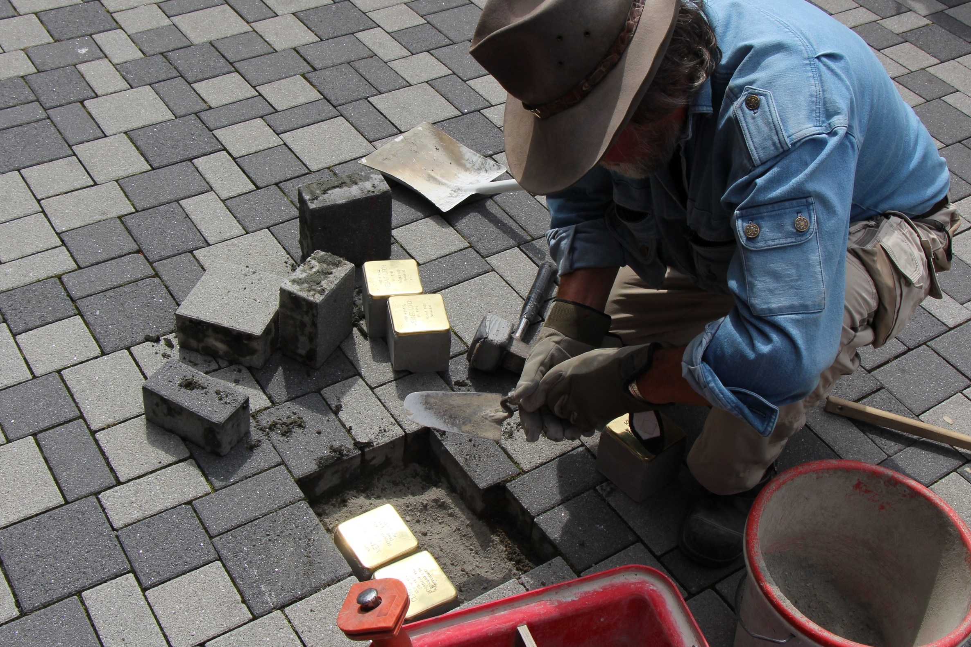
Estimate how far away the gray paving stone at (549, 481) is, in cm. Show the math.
Endpoints: (516, 499), (595, 460)
Actual size ≈ 29.7 cm
Size in pixels = √((595 - 516)² + (499 - 460)²) = 88 px
Focal length ≈ 890 px
Distance from the camera = focal length · actual size / size in pixels = 890 · 29.7 / 88 = 300.4 cm
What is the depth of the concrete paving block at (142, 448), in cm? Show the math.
Endpoints: (110, 463), (178, 437)
Actual size ≈ 24.6 cm
Size in pixels = √((178 - 110)² + (463 - 437)²) = 73 px
Distance from the camera = focal length · actual size / size in pixels = 890 · 24.6 / 73 = 299.9 cm
